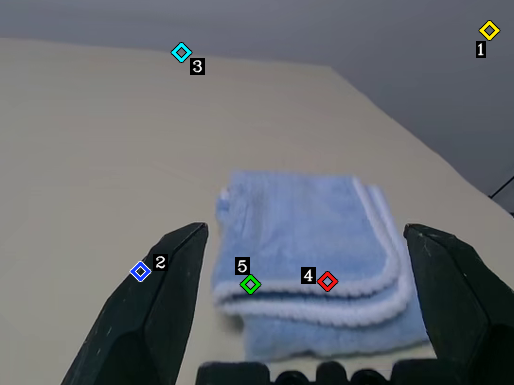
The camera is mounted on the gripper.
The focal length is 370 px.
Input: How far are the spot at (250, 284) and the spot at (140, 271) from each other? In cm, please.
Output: 11.5 cm
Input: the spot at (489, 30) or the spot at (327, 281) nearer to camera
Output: the spot at (327, 281)
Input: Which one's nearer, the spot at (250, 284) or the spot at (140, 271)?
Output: the spot at (140, 271)
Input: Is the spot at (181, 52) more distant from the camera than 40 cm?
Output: yes
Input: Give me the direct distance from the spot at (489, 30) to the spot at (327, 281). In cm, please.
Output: 134.8 cm
